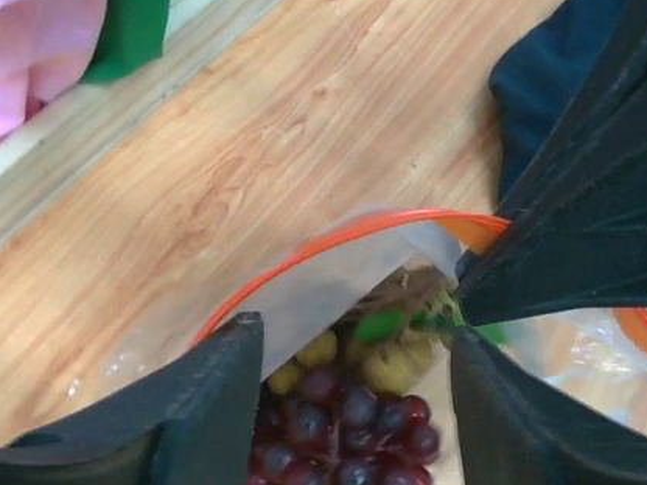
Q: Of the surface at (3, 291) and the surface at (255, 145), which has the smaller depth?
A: the surface at (3, 291)
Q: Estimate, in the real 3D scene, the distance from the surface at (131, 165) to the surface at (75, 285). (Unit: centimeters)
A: 8.9 cm
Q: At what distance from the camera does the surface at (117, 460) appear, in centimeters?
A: 6.5 cm
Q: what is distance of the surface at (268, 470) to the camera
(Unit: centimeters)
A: 27.4 cm
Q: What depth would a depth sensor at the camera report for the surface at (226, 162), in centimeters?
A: 42.0 cm
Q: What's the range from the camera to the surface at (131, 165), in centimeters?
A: 41.1 cm
